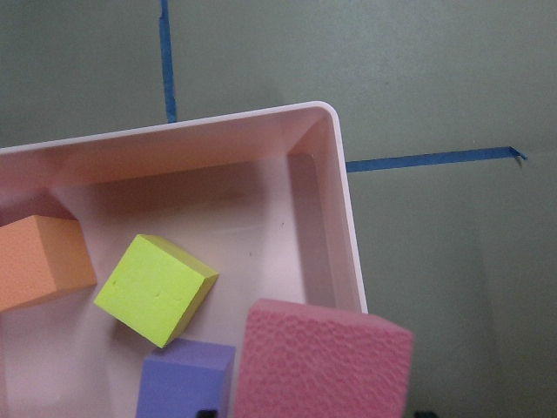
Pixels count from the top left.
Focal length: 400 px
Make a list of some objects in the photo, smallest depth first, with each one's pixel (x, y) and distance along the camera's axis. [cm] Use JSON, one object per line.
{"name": "purple block", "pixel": [183, 379], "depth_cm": 29.5}
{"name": "yellow block", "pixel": [157, 287], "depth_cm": 30.2}
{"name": "orange block", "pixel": [43, 259], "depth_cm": 30.6}
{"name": "blue tape", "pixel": [508, 151], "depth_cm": 36.4}
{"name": "pink plastic bin", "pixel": [261, 198], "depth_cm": 36.6}
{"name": "blue tape", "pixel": [164, 33], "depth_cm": 38.5}

